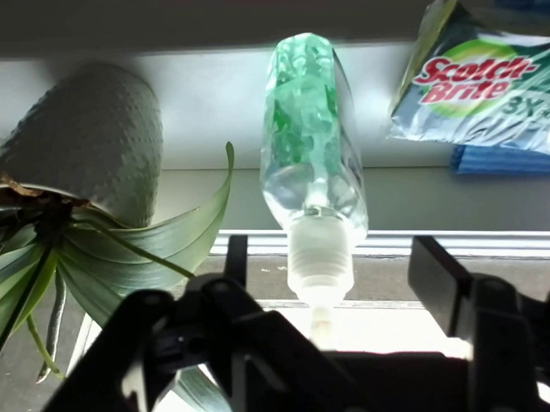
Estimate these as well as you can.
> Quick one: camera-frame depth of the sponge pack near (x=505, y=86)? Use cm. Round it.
22 centimetres
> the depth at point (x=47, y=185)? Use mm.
175 millimetres
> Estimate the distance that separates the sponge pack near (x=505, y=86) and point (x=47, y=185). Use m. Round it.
0.23 metres
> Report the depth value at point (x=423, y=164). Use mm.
306 millimetres
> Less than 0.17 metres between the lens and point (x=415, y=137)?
no
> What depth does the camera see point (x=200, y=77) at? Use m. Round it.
0.25 metres
